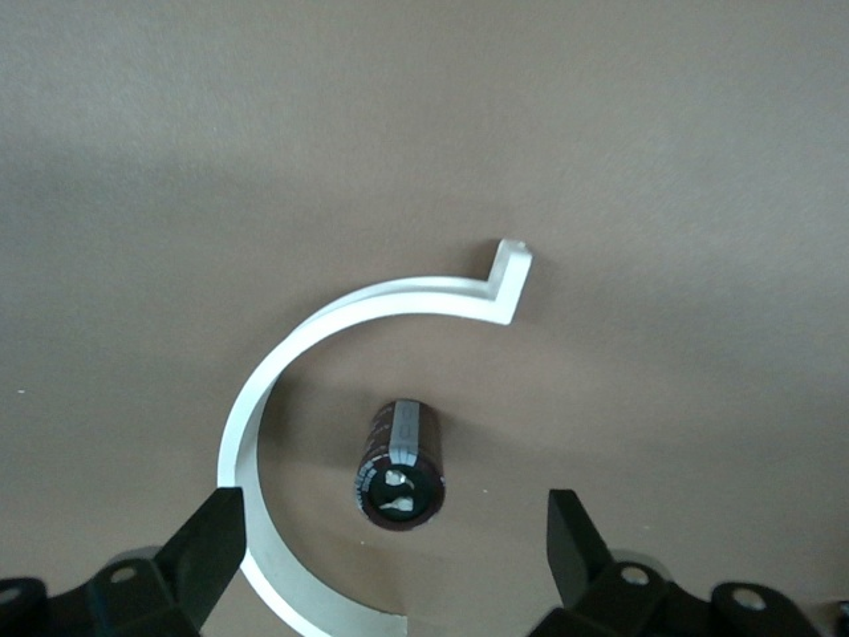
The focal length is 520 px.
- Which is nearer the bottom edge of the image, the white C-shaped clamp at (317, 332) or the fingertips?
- the fingertips
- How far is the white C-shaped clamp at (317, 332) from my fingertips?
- 6.6 centimetres
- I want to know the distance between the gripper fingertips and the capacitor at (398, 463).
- 1.9 centimetres
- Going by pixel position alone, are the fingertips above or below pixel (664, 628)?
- above
